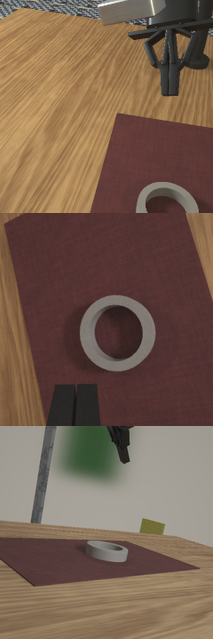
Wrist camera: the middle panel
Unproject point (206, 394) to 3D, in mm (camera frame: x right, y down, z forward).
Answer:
(125, 94, 303)

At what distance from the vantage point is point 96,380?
1.148 feet

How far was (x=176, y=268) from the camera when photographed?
31.7cm

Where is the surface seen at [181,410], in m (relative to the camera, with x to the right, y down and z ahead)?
(0.098, 0.118, 0.311)

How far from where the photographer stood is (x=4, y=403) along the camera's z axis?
0.406 metres

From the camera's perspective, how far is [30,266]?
0.392m

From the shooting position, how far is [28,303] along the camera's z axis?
39.2 cm

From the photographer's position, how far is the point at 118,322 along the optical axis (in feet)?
1.119

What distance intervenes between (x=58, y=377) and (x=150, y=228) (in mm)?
260

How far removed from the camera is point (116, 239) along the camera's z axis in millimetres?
345

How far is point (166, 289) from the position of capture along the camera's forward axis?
0.321 meters

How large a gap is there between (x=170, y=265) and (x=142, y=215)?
82 millimetres

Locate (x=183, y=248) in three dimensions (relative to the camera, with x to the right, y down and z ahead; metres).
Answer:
(0.101, -0.093, 0.315)

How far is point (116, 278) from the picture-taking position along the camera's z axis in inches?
13.52
